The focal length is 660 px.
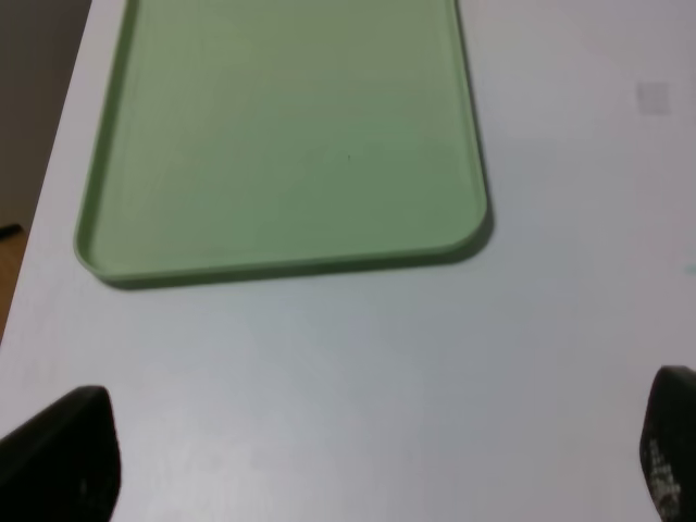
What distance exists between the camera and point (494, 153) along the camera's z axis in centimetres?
43.7

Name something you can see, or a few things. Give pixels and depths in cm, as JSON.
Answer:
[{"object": "tray", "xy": [283, 141], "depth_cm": 45.4}]

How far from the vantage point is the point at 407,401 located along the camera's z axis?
14.02 inches

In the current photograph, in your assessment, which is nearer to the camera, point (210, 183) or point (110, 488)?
point (110, 488)

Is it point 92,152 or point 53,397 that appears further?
point 92,152

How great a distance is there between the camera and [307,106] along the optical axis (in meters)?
0.47

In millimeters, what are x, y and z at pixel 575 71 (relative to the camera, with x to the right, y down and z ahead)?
(156, -135, 465)

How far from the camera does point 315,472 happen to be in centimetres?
34.2

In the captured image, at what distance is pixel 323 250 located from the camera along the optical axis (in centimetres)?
40.4

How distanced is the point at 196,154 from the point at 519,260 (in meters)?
0.23

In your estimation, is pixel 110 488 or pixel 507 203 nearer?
pixel 110 488

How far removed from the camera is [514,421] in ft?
1.13

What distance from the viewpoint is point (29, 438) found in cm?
10.1

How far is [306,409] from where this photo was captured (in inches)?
14.15

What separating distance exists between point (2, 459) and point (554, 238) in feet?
1.15

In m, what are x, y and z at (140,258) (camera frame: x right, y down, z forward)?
(-0.134, -0.004, 0.417)

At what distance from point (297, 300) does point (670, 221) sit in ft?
0.75

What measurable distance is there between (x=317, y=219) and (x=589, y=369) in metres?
0.18
